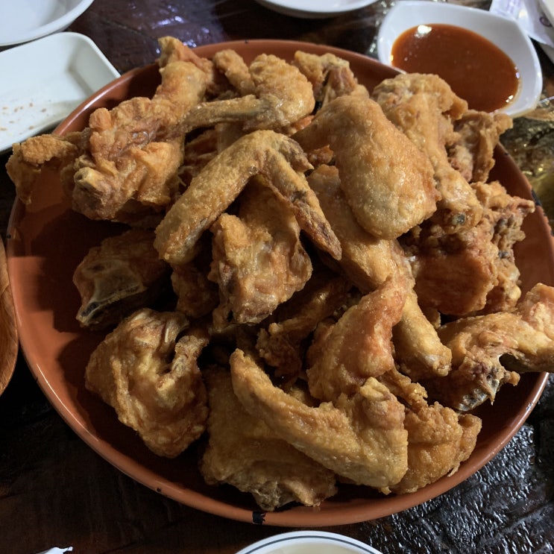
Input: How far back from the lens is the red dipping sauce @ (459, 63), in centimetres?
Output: 50.2 centimetres
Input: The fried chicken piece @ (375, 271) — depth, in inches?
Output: 13.0 inches
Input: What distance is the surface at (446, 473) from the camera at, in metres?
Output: 0.324 metres
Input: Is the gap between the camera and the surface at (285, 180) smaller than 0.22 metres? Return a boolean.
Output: false
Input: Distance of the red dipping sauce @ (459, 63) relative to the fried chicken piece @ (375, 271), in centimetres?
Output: 23.4 centimetres
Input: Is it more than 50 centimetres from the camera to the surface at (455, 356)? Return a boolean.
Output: false
